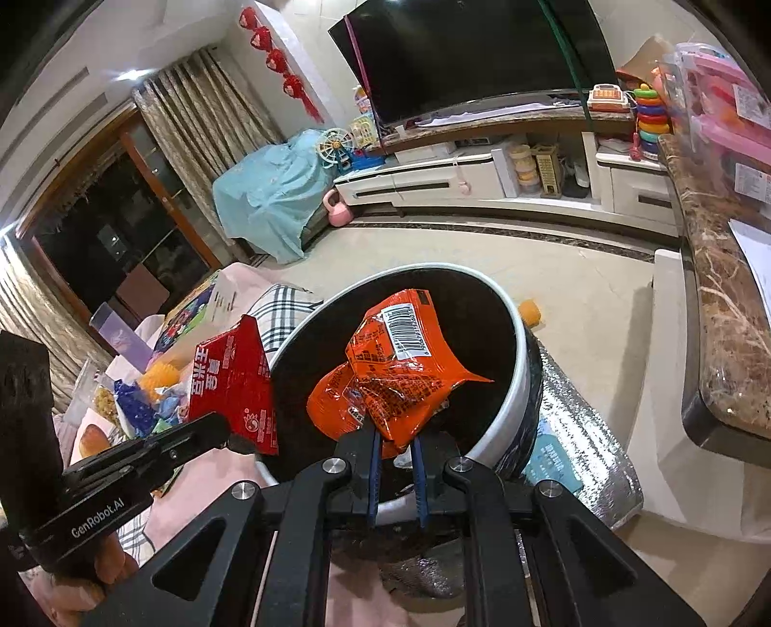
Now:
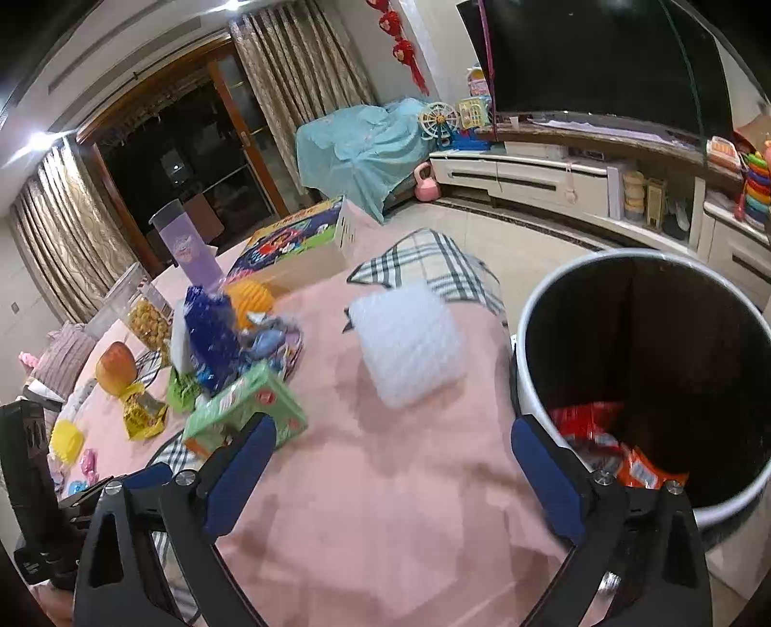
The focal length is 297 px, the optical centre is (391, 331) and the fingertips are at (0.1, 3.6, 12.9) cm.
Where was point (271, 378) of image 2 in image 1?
[161, 429]
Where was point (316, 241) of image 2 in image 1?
[196, 321]
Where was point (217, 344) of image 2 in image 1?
[139, 413]
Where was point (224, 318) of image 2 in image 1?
[138, 397]
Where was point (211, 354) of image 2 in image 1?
[138, 421]
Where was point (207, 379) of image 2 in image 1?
[141, 436]
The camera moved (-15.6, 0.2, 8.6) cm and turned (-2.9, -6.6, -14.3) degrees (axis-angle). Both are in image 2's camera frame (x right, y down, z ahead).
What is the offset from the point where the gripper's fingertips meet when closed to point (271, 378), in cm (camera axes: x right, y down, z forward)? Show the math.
Same point in image 1: (161, 429)
Lens distortion: too large to triangulate
Depth ≈ 17.7 cm
Right of the camera ≈ -7.7 cm
Down from the camera ≈ 3.0 cm
From the fingertips = (right, down, depth) − fingertips = (-7.7, 3.0, 17.7) − (0.1, 3.6, 12.9) = (-7.8, -0.6, 4.8) cm
Is that point where the fingertips would close? no
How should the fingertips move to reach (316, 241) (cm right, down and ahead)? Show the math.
Same point in image 1: (196, 321)
Lens distortion: too large to triangulate
Depth ≈ 33.6 cm
Right of the camera ≈ -9.0 cm
Down from the camera ≈ -10.7 cm
From the fingertips = (right, down, depth) − fingertips = (-9.0, -10.7, 33.6) − (0.1, 3.6, 12.9) = (-9.1, -14.3, 20.7) cm
Is that point where the fingertips would close? no
